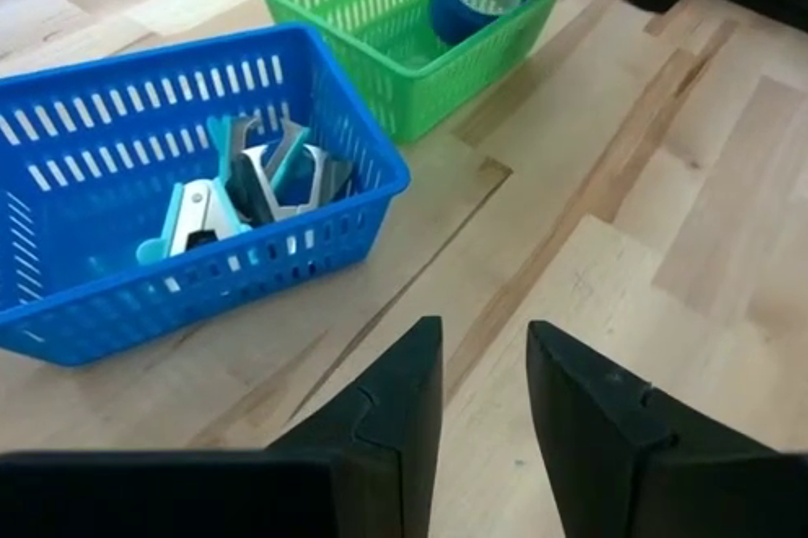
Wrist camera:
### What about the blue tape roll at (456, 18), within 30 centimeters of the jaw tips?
yes

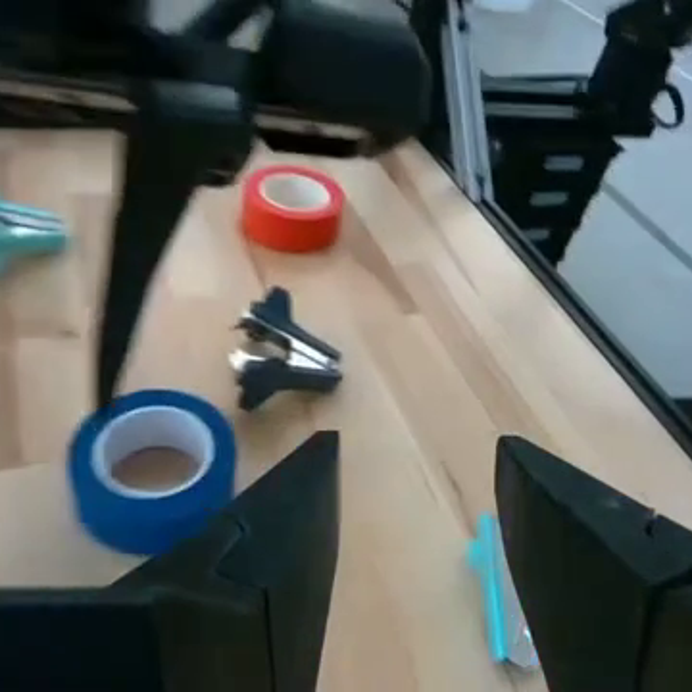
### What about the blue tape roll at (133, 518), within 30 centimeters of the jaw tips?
yes

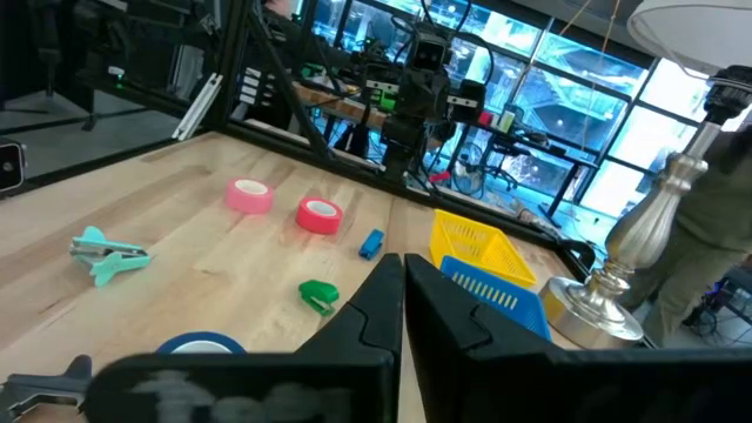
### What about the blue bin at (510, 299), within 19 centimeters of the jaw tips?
no

